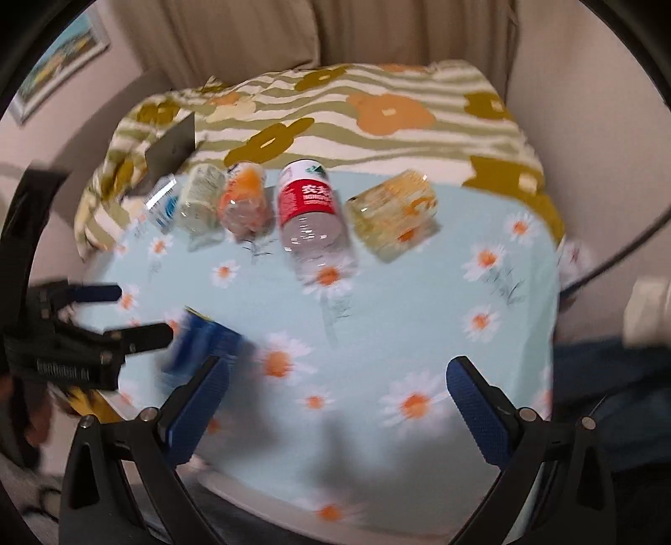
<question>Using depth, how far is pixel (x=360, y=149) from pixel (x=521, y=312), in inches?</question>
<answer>~22.0 in</answer>
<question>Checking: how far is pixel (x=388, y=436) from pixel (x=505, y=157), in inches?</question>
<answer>~23.9 in</answer>
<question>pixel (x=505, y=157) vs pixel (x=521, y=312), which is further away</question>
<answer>pixel (x=505, y=157)</answer>
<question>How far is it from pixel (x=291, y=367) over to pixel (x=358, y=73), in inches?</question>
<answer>~44.3 in</answer>
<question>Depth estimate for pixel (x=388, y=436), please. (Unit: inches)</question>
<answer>~7.7 in</answer>
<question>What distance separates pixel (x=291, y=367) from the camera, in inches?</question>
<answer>~9.3 in</answer>
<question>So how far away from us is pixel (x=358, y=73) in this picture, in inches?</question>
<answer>~31.5 in</answer>
